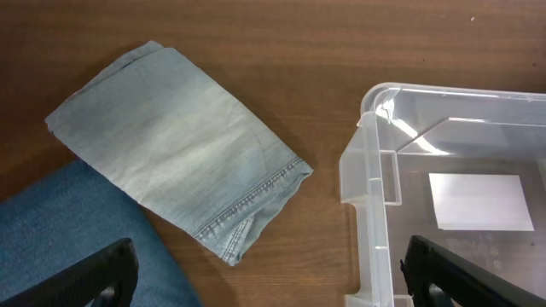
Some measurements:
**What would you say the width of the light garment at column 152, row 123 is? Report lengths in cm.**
16.7 cm or so.

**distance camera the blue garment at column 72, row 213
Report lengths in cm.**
I'd estimate 26.8 cm.

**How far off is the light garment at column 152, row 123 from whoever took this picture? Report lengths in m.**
Looks like 0.303 m.

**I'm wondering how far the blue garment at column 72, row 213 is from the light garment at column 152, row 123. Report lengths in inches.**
That's roughly 4.6 in.

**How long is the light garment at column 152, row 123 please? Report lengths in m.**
around 0.251 m

